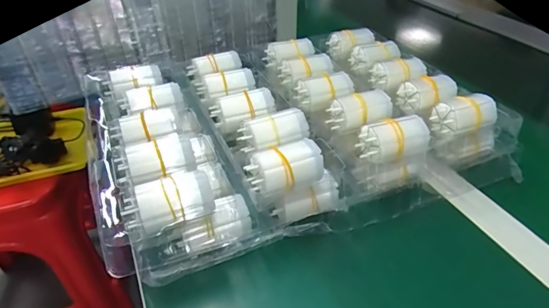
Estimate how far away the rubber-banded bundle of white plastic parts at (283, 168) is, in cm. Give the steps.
Endpoints: (247, 180), (322, 155)
Real size ≈ 6.6 cm
Size in pixels = √((322 - 247)² + (180 - 155)²) = 79 px
Focal length ≈ 390 px
Depth = focal length × real size / size in pixels = 390 × 6.6 / 79 = 32.6 cm
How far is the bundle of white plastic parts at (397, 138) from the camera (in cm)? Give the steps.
Endpoints: (356, 148), (429, 130)
Real size ≈ 6.9 cm
Size in pixels = √((429 - 356)² + (148 - 130)²) = 75 px
Depth = focal length × real size / size in pixels = 390 × 6.9 / 75 = 35.9 cm
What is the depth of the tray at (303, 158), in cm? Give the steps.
Endpoints: (92, 200), (523, 119)
Real size ≈ 47.4 cm
Size in pixels = √((523 - 92)² + (200 - 119)²) = 439 px
Depth = focal length × real size / size in pixels = 390 × 47.4 / 439 = 42.1 cm
